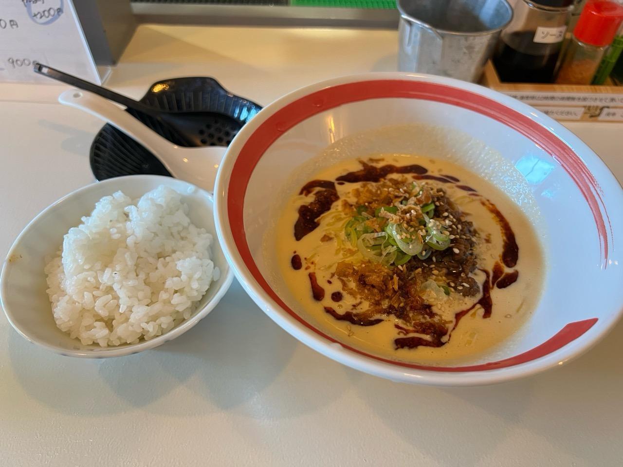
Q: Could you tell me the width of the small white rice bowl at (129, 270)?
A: Roughly 9.9 cm
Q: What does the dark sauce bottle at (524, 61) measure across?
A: Roughly 5.2 cm
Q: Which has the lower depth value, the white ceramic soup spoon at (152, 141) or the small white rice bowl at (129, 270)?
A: The small white rice bowl
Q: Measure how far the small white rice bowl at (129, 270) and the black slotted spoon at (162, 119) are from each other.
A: Roughly 15.6 cm
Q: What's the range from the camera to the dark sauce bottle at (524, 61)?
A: Roughly 45.6 cm
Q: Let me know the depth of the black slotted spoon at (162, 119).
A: Roughly 42.9 cm
